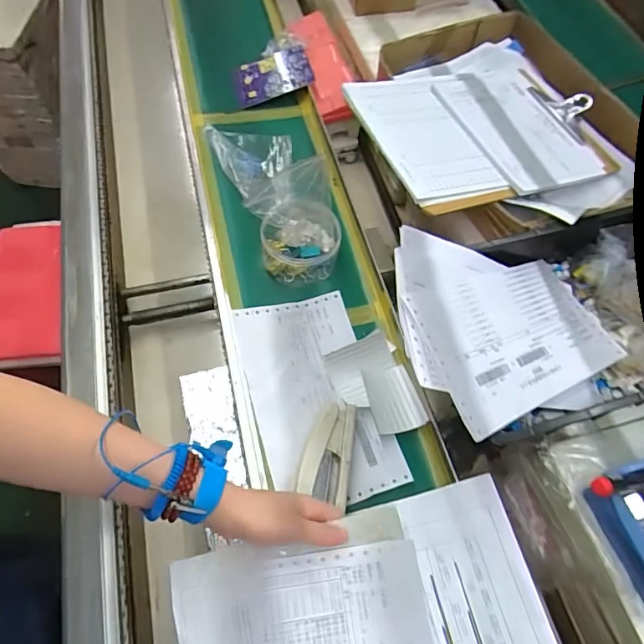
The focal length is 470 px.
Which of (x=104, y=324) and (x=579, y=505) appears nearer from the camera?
(x=579, y=505)

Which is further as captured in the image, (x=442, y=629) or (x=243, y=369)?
(x=243, y=369)

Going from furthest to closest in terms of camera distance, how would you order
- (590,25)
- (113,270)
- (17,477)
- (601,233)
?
(590,25), (113,270), (601,233), (17,477)

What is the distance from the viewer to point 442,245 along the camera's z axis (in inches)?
18.61

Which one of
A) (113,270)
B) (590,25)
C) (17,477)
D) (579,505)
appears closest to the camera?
(17,477)

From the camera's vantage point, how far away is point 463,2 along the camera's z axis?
81.1 centimetres

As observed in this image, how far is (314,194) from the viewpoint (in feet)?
1.836

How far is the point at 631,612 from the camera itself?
413mm

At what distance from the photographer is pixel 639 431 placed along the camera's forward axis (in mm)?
494

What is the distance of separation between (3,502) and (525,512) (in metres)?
0.568

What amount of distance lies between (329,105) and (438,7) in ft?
0.862

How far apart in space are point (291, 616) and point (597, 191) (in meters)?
0.585

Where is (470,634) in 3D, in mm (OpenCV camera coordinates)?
(132, 277, 418)

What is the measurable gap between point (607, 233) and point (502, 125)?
0.613 ft

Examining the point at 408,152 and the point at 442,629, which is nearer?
the point at 442,629

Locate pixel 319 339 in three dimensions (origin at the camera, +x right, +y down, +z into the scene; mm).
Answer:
(-2, 21, 562)

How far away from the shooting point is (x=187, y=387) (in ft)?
2.082

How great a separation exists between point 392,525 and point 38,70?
156.1 centimetres

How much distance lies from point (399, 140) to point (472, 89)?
168 millimetres

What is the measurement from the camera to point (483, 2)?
0.816 metres

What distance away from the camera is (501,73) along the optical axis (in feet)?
2.184

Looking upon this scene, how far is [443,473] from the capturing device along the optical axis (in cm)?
48.0

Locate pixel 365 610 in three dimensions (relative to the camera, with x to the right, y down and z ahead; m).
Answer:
(0.037, 0.247, 0.403)
